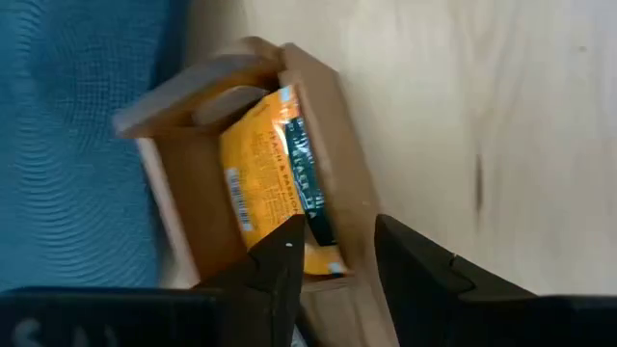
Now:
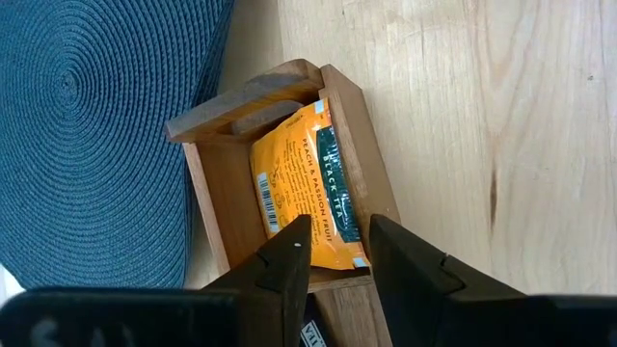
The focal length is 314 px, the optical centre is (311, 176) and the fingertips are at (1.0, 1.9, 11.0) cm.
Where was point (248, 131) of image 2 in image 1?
[212, 122]
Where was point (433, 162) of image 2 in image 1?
[414, 151]
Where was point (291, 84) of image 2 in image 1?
[246, 66]
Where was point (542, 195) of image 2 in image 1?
[532, 182]
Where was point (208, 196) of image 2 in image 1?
[170, 195]
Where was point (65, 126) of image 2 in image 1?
[25, 124]
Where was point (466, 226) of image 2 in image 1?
[450, 219]
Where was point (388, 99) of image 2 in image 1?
[364, 82]
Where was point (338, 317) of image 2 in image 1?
[320, 319]
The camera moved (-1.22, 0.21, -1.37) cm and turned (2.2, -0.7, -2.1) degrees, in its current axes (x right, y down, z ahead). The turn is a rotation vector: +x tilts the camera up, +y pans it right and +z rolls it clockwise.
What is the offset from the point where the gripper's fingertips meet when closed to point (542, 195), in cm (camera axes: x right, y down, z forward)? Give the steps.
In image 1: (532, 182)
Lens distortion: small
Corrected for the turn = (532, 182) rotated by (-2.2, 0.7, 2.1) degrees = (538, 202)
Disparity in y = 202 - 195 = 7 px, too small to triangulate
Depth ≈ 13.2 cm
Right of the camera ≈ 9.9 cm
Down from the camera ≈ 0.8 cm
Offset = (right, down, depth) - fingertips = (9.9, 0.8, 13.2) - (1.0, 1.9, 11.0) = (8.9, -1.1, 2.2) cm
If I closed now, would that point be between the fingertips? no
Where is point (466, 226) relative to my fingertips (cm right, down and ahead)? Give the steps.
In image 1: (450, 219)
Lens distortion: small, but the parallax is too slight for a reliable depth
Depth ≈ 14.4 cm
Right of the camera = (x - centre x) · depth / focal length = (466 - 311) · 14.4 / 314 = 7.1 cm
Down from the camera = (y - centre y) · depth / focal length = (226 - 176) · 14.4 / 314 = 2.3 cm
Offset = (right, down, depth) - fingertips = (7.1, 2.3, 14.4) - (1.0, 1.9, 11.0) = (6.1, 0.4, 3.4) cm
If I closed now, would that point be between the fingertips? no
